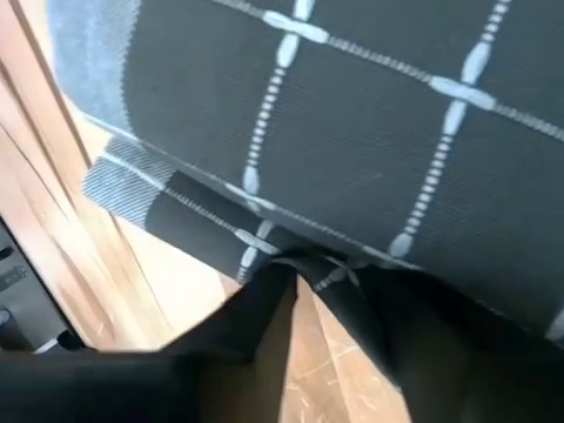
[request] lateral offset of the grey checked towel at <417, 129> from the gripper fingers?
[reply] About 1.5 cm right, I think.
